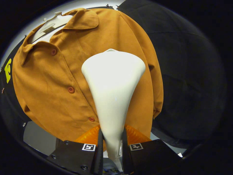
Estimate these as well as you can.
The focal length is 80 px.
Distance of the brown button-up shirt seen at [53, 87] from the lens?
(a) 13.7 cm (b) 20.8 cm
a
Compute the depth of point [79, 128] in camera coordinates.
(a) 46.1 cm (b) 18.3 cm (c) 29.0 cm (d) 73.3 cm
b
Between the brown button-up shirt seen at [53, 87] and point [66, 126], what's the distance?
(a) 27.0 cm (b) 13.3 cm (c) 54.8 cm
b
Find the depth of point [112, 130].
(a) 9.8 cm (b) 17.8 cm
a
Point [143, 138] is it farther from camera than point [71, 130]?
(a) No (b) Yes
a
